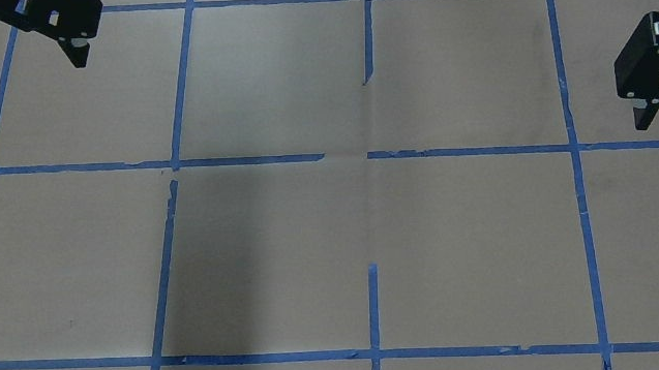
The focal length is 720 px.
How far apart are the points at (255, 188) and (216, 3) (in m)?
0.285
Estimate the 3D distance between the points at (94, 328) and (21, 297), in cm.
9.9
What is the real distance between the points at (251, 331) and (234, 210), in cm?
14.9
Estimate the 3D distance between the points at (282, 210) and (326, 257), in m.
0.081
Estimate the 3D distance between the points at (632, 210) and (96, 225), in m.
0.632
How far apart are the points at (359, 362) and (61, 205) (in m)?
0.408
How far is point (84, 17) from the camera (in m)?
0.485
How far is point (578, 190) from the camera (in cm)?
85.1
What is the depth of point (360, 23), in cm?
96.3
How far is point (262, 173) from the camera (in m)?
0.879
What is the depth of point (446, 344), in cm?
78.5
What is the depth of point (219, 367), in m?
0.788
